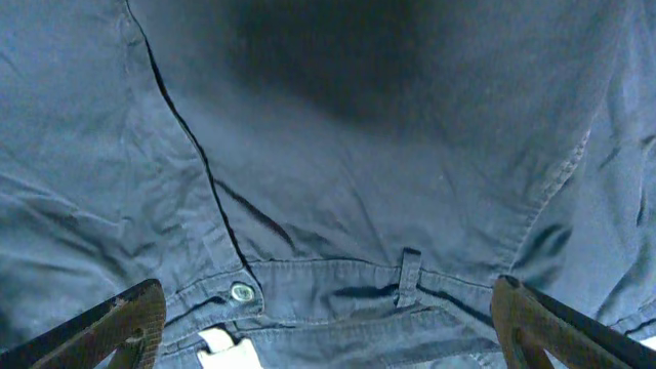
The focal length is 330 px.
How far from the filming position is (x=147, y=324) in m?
0.088

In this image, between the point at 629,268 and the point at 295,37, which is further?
the point at 629,268

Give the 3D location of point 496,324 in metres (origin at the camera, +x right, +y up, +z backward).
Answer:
(0.048, -0.039, -0.092)

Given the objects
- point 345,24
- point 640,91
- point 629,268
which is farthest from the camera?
point 629,268

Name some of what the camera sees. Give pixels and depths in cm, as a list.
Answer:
- waistband button (243,293): 22.6 cm

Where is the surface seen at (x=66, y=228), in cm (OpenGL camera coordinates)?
(-17.5, -3.0, -22.3)

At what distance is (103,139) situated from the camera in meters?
0.217

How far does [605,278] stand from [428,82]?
0.196 meters

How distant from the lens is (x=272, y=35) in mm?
199

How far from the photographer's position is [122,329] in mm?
78

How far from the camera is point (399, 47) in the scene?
197 millimetres

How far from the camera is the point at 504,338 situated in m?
0.087

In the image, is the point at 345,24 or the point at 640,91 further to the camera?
the point at 640,91

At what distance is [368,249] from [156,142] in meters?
0.159

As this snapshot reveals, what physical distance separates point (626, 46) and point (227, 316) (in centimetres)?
31.0

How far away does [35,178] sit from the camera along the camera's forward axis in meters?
0.216

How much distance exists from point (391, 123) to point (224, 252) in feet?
0.454

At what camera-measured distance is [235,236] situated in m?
0.225
